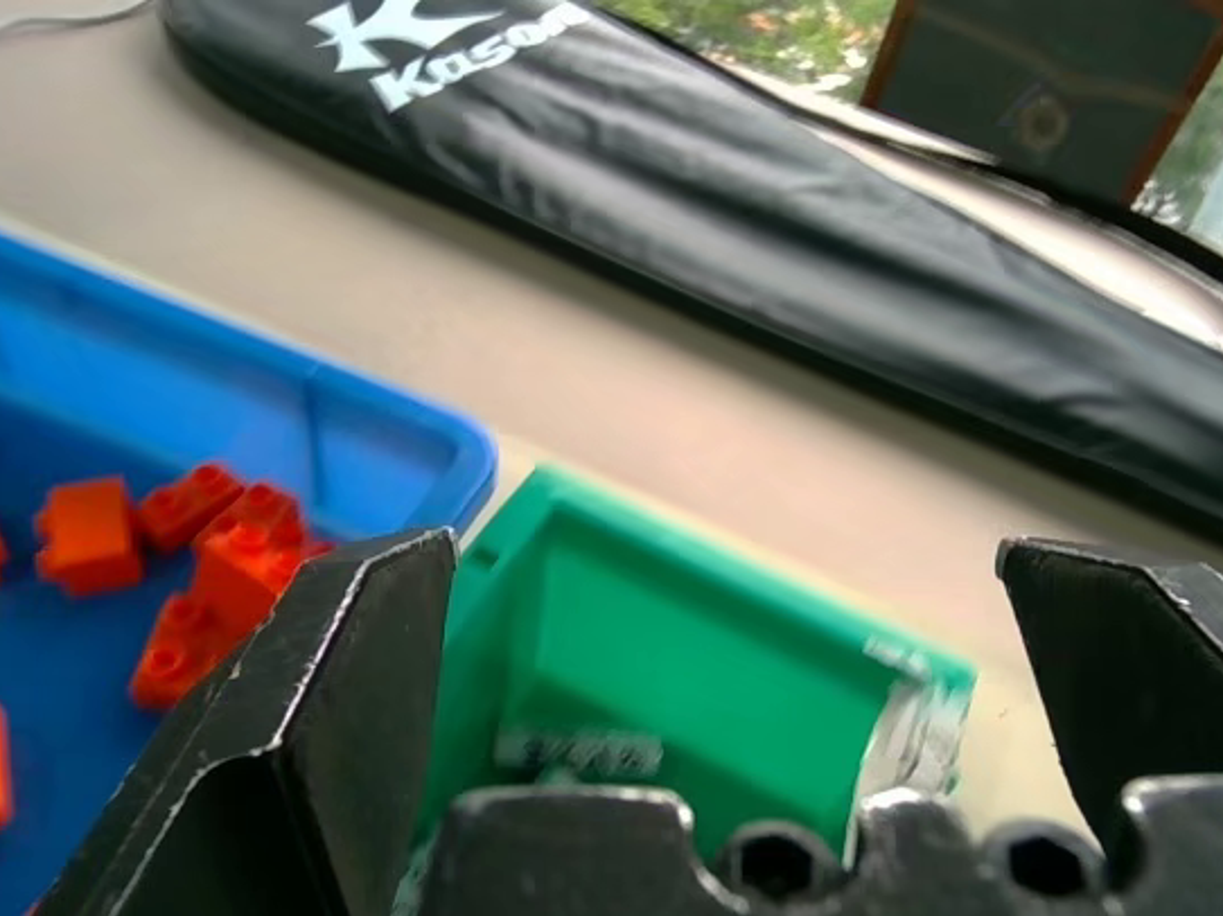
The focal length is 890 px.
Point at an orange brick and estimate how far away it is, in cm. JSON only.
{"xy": [89, 553], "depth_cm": 26.1}
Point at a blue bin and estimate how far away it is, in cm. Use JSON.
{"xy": [265, 404], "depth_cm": 27.0}
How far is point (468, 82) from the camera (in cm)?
44.5
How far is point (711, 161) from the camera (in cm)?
44.1
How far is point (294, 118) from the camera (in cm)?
42.7
